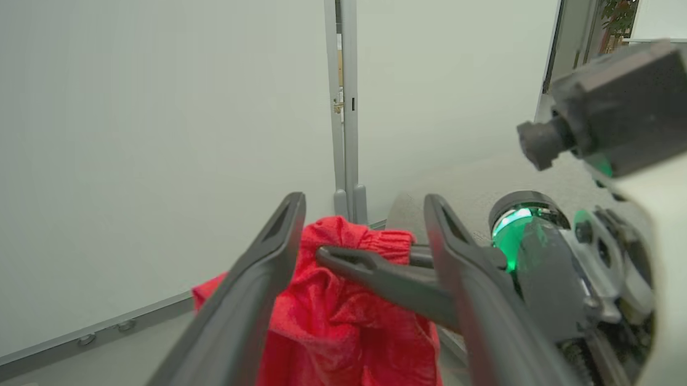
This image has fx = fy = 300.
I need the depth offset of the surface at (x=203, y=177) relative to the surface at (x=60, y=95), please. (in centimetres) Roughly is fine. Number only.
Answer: 17
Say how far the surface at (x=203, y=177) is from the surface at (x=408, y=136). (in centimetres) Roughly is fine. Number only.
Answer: 60
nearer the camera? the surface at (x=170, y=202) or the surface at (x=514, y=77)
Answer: surface at (x=170, y=202)
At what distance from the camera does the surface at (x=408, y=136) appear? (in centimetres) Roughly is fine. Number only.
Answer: 95
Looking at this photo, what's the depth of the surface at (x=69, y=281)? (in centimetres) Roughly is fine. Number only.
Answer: 62
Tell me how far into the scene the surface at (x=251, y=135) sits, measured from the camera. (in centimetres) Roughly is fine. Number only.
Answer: 70
